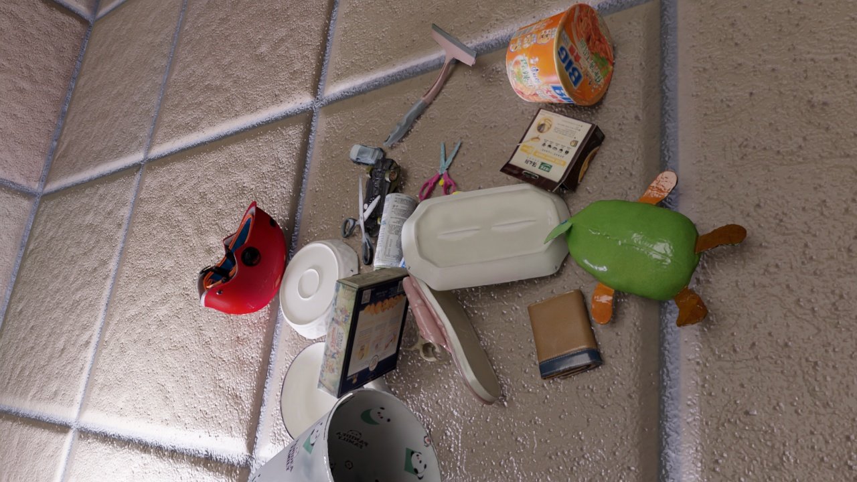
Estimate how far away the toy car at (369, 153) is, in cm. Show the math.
Endpoints: (349, 151), (383, 157)
Real size: about 7.1 cm
Apparent size = sqrt((383 - 349)^2 + (157 - 151)^2) = 35 px
Focal length: about 610 px
Distance from the camera = focal length * real size / apparent size = 610 * 7.1 / 35 = 123.7 cm
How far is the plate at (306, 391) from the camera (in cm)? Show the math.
Endpoints: (323, 342), (293, 438)
Real size: about 18.6 cm
Apparent size = sqrt((323 - 293)^2 + (438 - 342)^2) = 101 px
Distance from the camera = focal length * real size / apparent size = 610 * 18.6 / 101 = 112.3 cm
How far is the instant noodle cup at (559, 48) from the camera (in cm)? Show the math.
Endpoints: (506, 55), (613, 55)
Real size: about 17.0 cm
Apparent size = 613 - 506 = 107 px
Distance from the camera = focal length * real size / apparent size = 610 * 17.0 / 107 = 96.9 cm
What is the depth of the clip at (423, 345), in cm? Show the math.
Endpoints: (401, 348), (451, 360)
Real size: about 8.5 cm
Apparent size = sqrt((451 - 401)^2 + (360 - 348)^2) = 51 px
Distance from the camera = focal length * real size / apparent size = 610 * 8.5 / 51 = 101.7 cm
